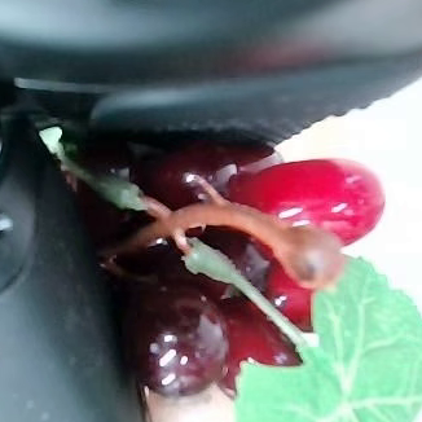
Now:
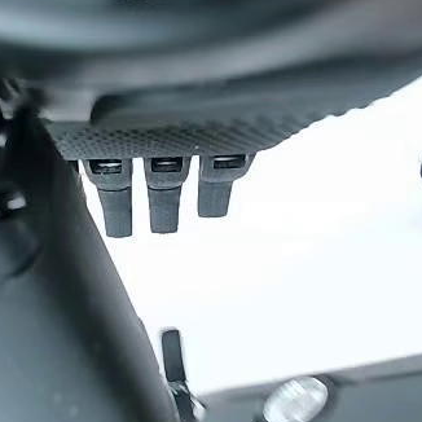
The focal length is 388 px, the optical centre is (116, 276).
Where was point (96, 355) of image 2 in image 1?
on the gripper
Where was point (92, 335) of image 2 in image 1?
on the gripper
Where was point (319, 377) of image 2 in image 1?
out of view
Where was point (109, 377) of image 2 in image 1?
on the gripper
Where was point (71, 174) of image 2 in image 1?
on the gripper
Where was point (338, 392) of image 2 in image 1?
out of view
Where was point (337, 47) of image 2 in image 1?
on the gripper
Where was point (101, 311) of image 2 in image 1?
on the gripper
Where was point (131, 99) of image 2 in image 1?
on the gripper
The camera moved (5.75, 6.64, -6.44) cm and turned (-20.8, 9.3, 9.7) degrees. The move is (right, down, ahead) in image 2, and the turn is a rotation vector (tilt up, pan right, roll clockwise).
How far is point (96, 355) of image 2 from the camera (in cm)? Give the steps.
Same point in image 1: it moves with the camera, so can't triangulate
Depth by eye ≈ 6.8 cm
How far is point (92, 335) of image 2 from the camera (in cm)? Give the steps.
Same point in image 1: it moves with the camera, so can't triangulate
Depth by eye ≈ 6.7 cm
